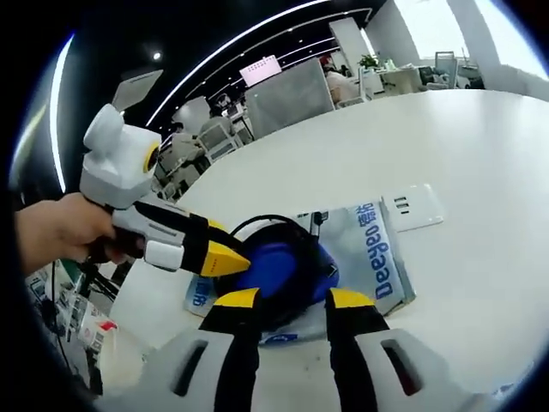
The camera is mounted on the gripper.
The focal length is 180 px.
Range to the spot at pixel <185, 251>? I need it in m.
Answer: 0.119
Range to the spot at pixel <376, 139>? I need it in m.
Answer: 0.306
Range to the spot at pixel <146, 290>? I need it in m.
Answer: 0.266
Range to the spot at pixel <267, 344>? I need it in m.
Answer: 0.120
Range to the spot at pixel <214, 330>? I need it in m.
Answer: 0.060
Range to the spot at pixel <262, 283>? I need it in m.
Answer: 0.153
